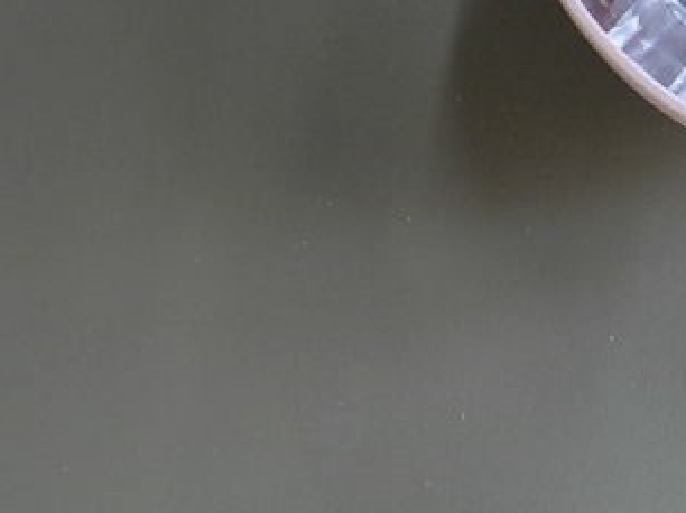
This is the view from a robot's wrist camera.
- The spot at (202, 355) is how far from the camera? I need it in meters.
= 0.360
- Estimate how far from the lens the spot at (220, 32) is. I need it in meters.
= 0.365
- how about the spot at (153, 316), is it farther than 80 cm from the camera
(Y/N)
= N
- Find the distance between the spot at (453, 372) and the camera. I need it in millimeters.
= 346
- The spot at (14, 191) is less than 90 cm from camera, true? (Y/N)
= Y
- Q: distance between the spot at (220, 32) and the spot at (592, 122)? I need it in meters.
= 0.133
